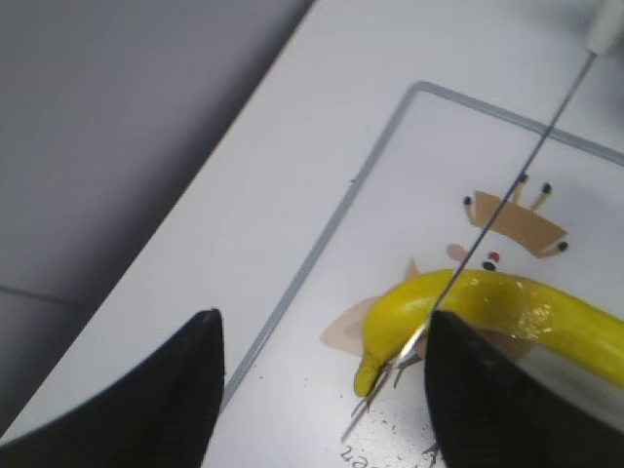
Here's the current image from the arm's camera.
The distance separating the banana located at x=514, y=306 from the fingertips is 7 in.
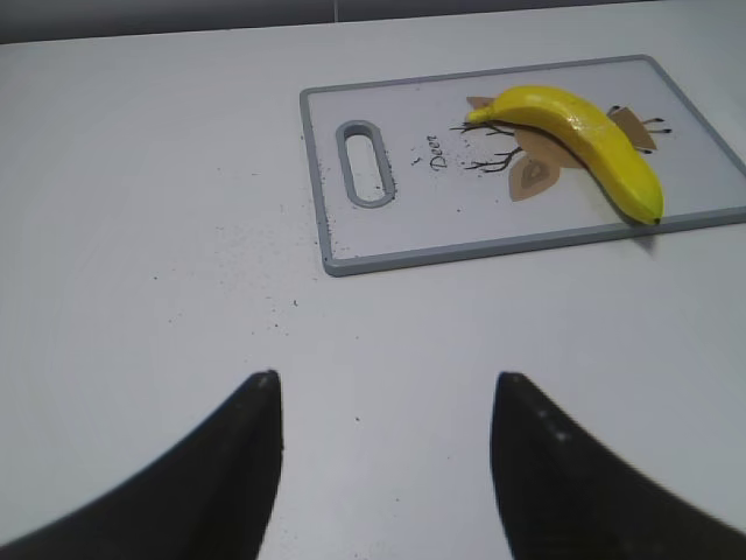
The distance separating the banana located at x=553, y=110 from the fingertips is 17 in.
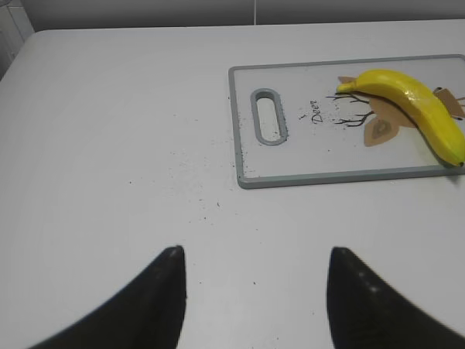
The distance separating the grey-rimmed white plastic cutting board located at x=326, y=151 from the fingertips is 14 in.
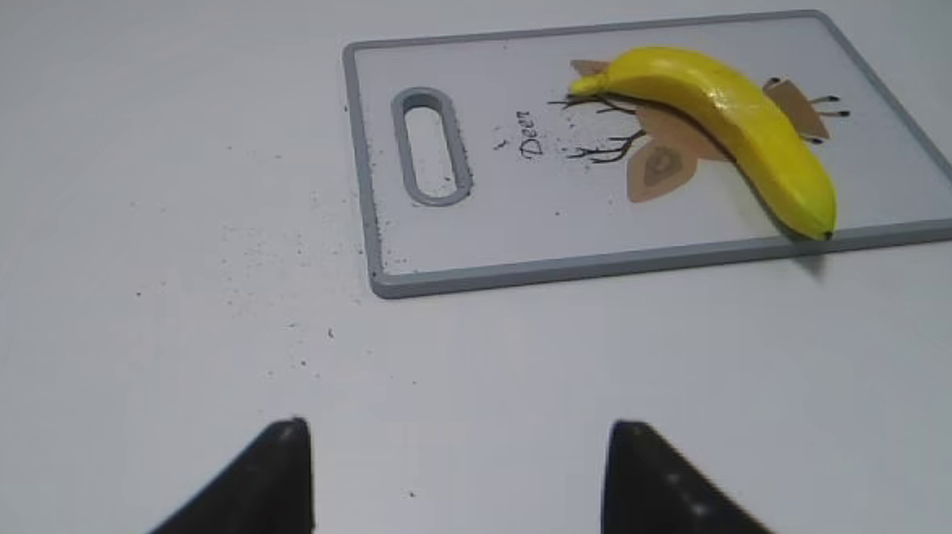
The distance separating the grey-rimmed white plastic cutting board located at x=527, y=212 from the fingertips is 14 in.
